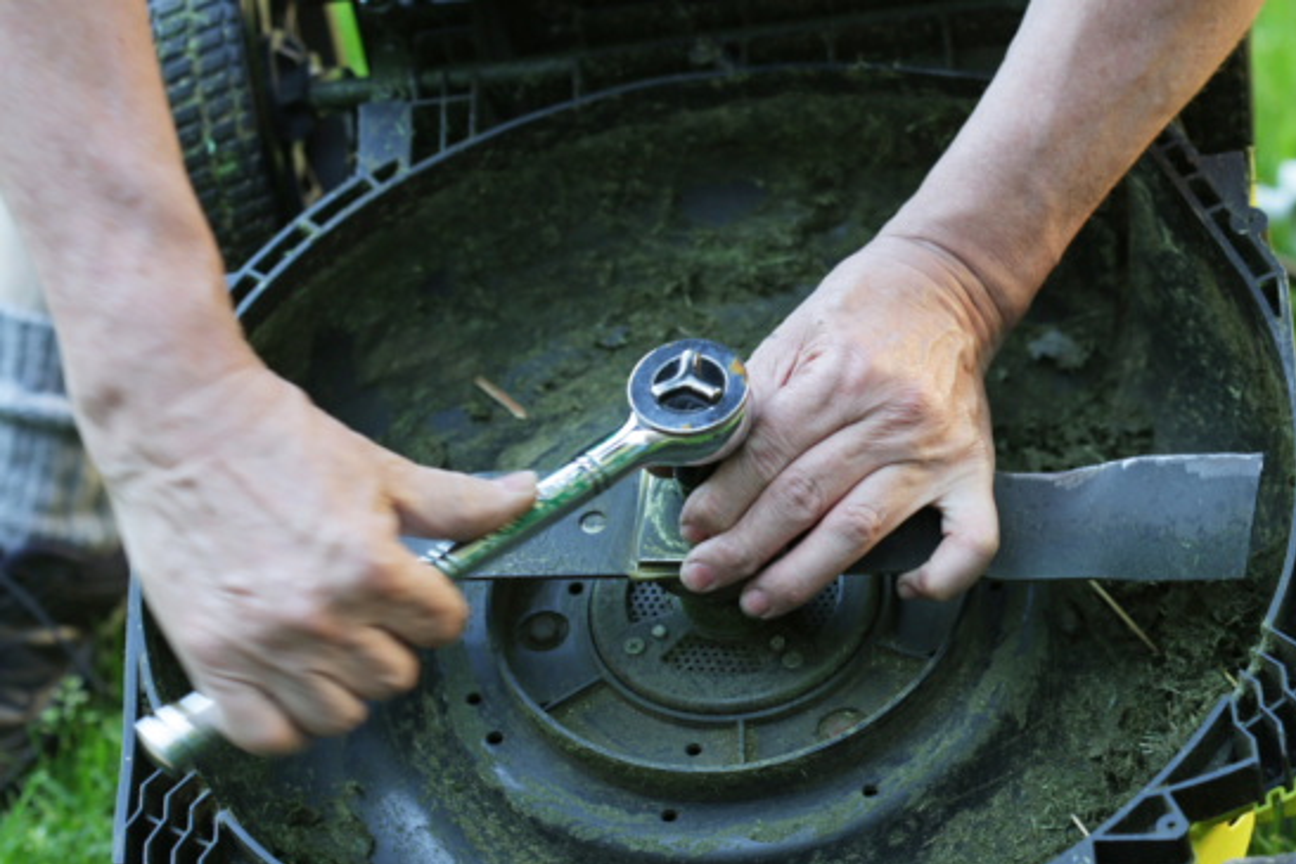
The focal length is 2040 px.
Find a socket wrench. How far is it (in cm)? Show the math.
Pixel: (655, 434)
Endpoints: (148, 756), (745, 372)
Size in pixels = sqrt((745 - 148)^2 + (756 - 372)^2) = 710 px
Physical size: about 25.4 cm
Distance from the camera = focal length * physical size / size in pixels = 2040 * 25.4 / 710 = 73.0 cm
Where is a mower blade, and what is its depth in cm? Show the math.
Pixel: (1031, 526)
Endpoints: (470, 576), (1252, 512)
Size in pixels = sqrt((1252 - 470)^2 + (576 - 512)^2) = 785 px
Physical size: about 30.1 cm
Distance from the camera = focal length * physical size / size in pixels = 2040 * 30.1 / 785 = 78.2 cm
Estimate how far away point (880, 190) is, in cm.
95.0
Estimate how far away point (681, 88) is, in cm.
91.6
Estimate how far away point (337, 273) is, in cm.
89.5
